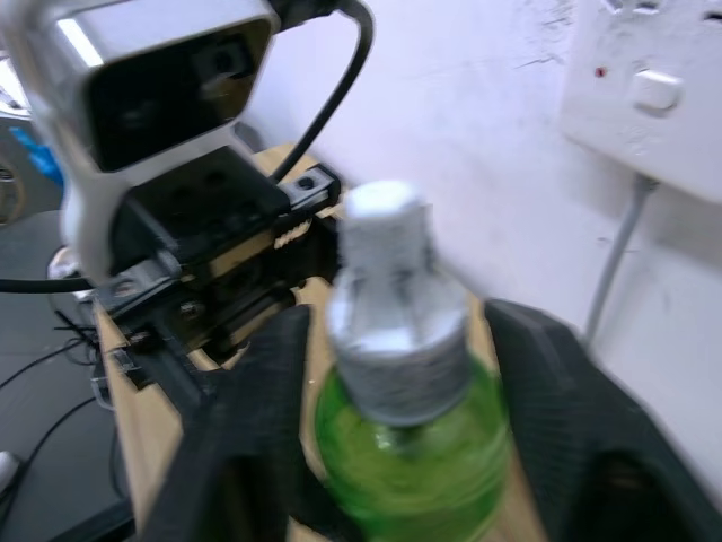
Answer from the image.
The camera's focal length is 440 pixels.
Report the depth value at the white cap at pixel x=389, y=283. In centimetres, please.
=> 8.5 centimetres
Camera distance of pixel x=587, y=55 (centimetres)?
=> 20.8 centimetres
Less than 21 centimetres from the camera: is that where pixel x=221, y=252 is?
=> Yes
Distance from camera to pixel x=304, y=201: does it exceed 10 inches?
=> No
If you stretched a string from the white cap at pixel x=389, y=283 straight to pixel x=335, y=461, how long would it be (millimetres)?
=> 47 millimetres
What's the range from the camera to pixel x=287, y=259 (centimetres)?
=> 15.2 centimetres
